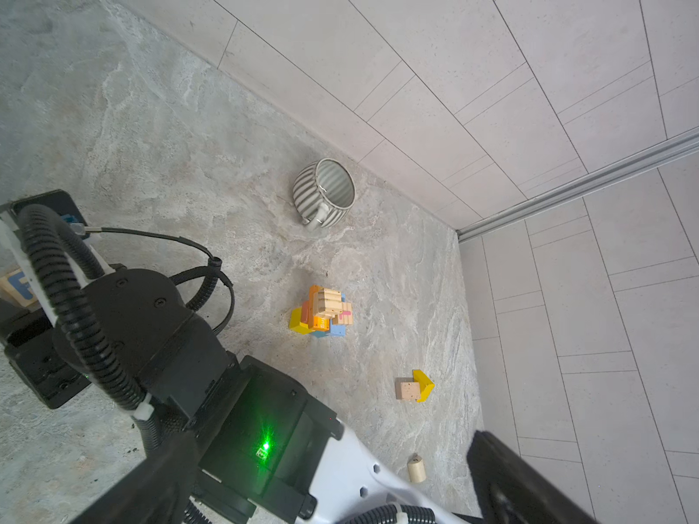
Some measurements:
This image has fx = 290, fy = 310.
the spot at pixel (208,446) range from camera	0.16 metres
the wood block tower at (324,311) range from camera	0.38 metres
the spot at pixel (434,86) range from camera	0.56 metres
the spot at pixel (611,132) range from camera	0.66 metres
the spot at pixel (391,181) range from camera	0.77 metres
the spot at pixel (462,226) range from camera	0.97 metres
